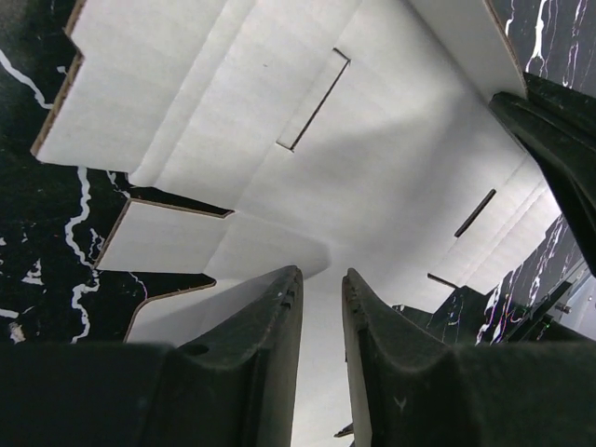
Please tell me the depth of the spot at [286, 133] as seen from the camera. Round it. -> 12 cm.
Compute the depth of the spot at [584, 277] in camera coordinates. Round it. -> 55 cm.
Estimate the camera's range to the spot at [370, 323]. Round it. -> 9 cm.
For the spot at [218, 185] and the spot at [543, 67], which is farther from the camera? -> The spot at [543, 67].
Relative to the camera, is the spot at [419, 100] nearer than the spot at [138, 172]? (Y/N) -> N.
